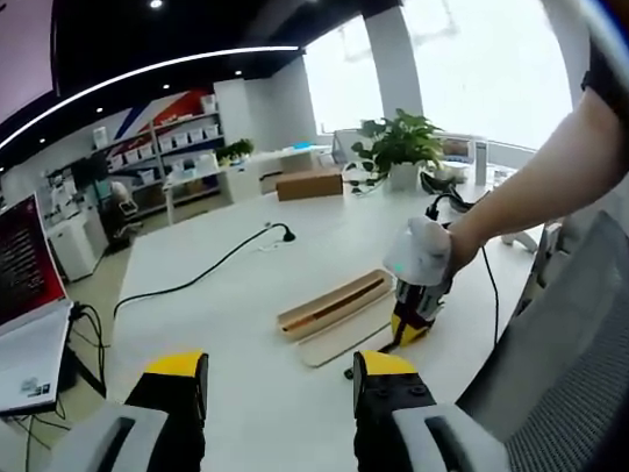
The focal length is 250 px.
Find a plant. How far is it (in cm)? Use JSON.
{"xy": [402, 140], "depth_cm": 88.9}
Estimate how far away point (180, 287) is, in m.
0.58
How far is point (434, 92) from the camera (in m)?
2.02
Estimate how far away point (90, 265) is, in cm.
277.6
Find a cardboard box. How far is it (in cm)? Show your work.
Pixel: (316, 183)
Endpoints: (276, 187), (340, 180)
Size in pixels = sqrt((340 - 276)**2 + (187 - 180)**2) = 64 px
Real size ~ 29.3 cm
Distance from the camera = focal length * real size / size in pixels = 250 * 29.3 / 64 = 114.5 cm
